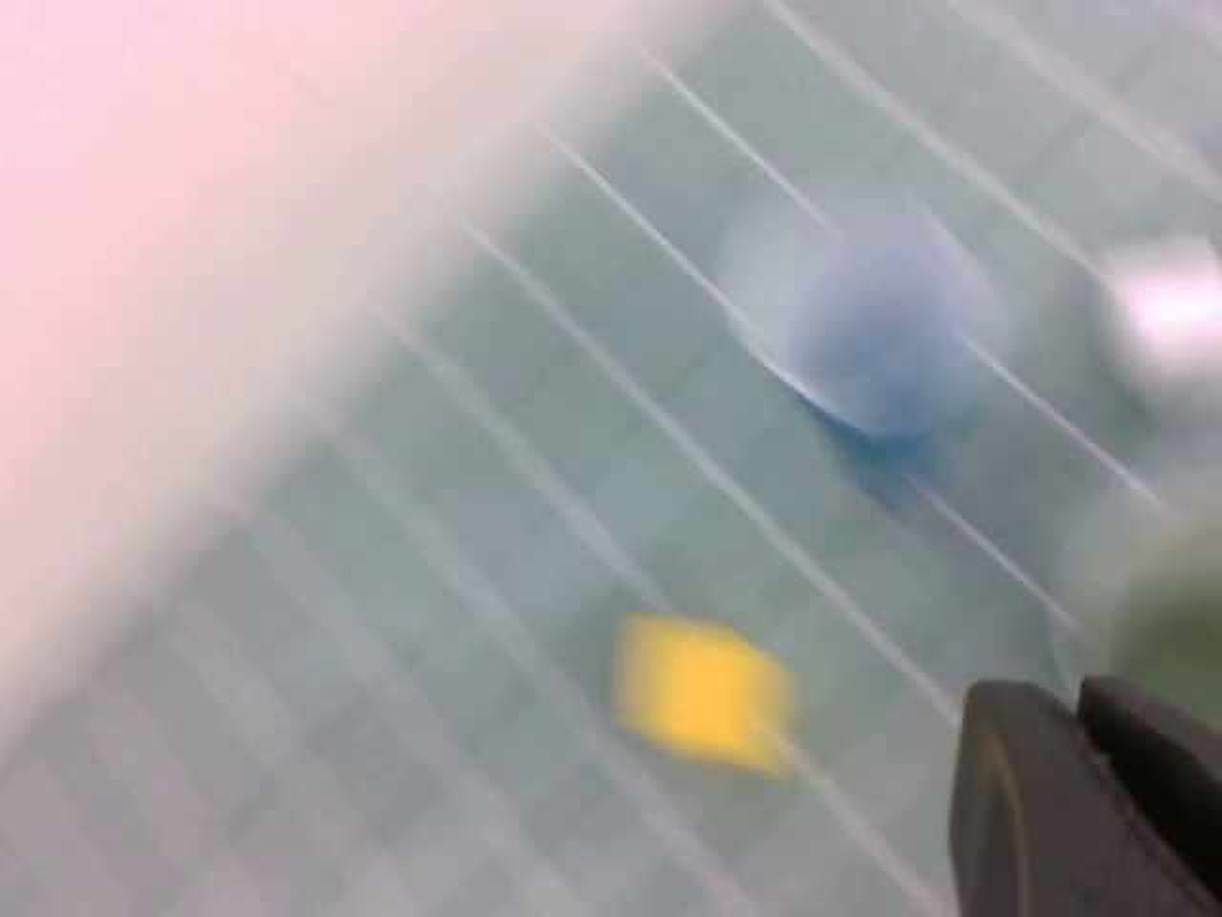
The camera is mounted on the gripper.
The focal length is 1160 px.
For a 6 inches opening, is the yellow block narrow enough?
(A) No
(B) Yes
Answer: B
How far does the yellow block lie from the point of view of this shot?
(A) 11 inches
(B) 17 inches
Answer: B
